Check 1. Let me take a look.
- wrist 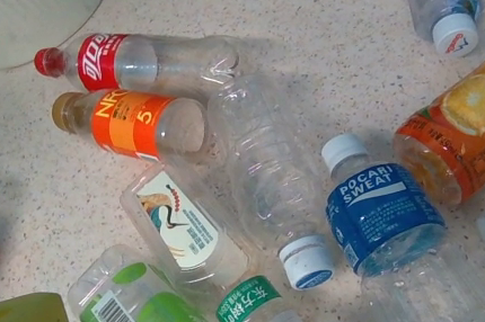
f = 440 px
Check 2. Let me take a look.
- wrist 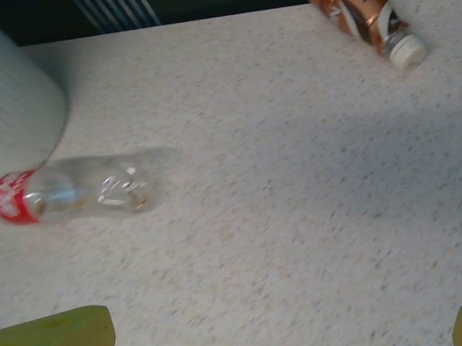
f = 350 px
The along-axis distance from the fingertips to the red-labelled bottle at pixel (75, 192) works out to 9.4 inches.
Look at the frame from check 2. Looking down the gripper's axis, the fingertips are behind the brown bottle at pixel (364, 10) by 12.6 inches.
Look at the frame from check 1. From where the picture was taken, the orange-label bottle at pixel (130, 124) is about 13.8 inches away.
